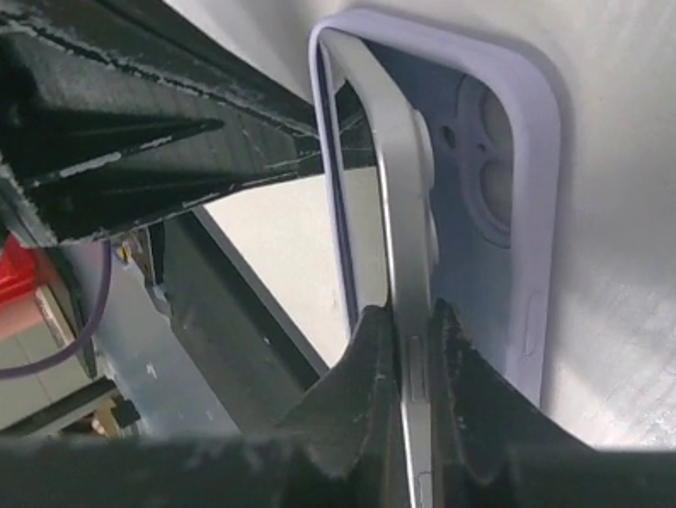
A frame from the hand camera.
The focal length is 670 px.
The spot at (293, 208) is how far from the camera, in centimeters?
Roughly 24 cm
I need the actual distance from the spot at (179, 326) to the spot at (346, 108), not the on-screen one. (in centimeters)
Roughly 30 cm
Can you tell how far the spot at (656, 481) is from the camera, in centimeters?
Roughly 3 cm
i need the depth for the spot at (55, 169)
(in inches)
Roughly 7 in
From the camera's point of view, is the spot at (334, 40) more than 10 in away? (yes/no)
No
